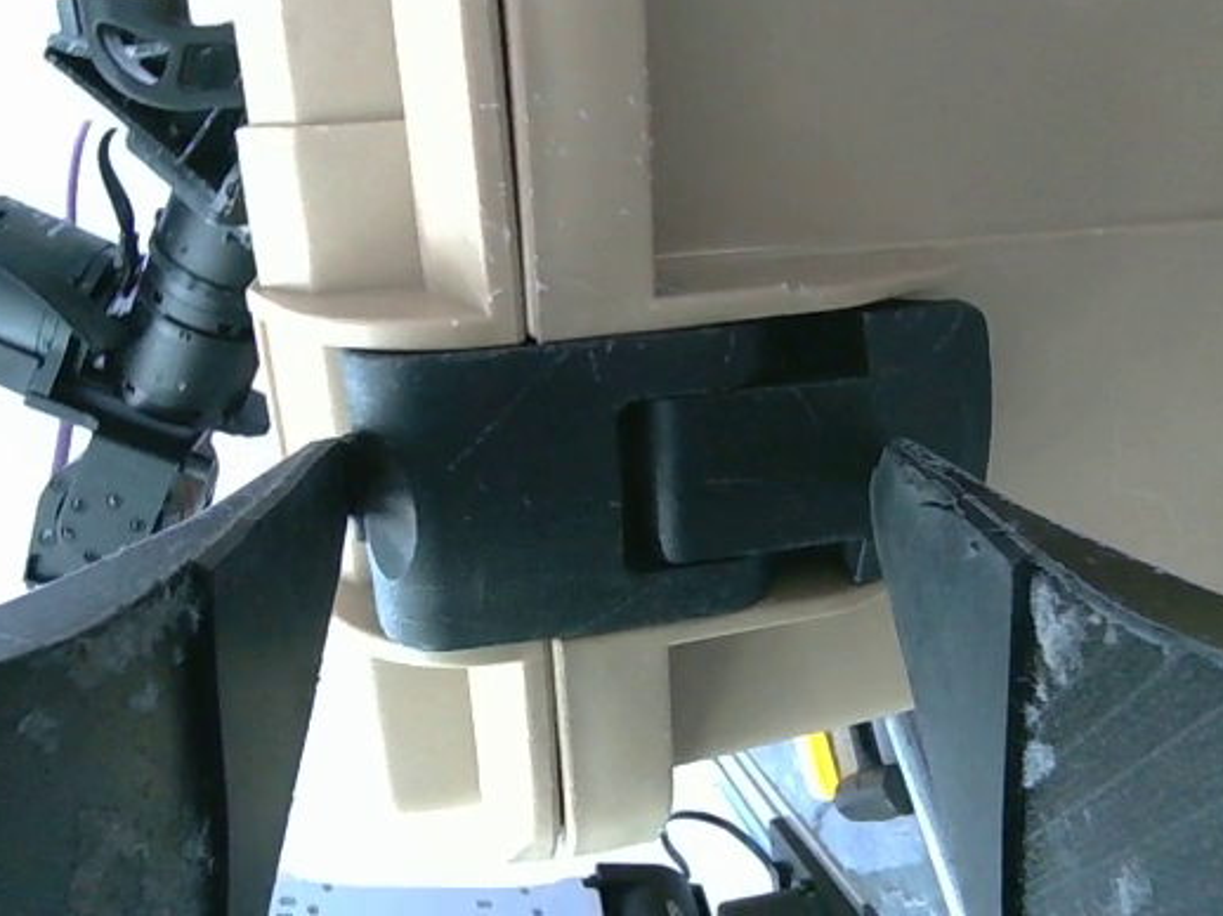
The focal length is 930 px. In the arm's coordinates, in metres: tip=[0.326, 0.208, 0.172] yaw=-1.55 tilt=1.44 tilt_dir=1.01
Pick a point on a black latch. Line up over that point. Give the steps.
Black latch: at (666, 478)
Spot straight below the gripper: (969, 433)
Error right in the image ≈ 0.010 m (measured in the arm's xy plane; from this camera angle, the point appears left of the landing spot)
Error up in the image ≈ 0.002 m
Image right, in the arm's axes = (cos(yaw), sin(yaw)) = (cos(-1.55), sin(-1.55)) = (0.021, -1.000)
Image up, in the arm's axes = (-sin(yaw), cos(yaw)) = (1.000, 0.021)
Move = error right × image right + error up × image up = 0.010 × (0.021, -1.000) + 0.002 × (1.000, 0.021) = (0.002, -0.010) m
Goal = tip + move = (0.326, 0.208) + (0.002, -0.010) = (0.328, 0.198) m
Length of the move = √(0.002² + (-0.010)²) = 0.010 m
Lined up to begin with (within 0.02 m)? 0.010 < 0.02, so yes
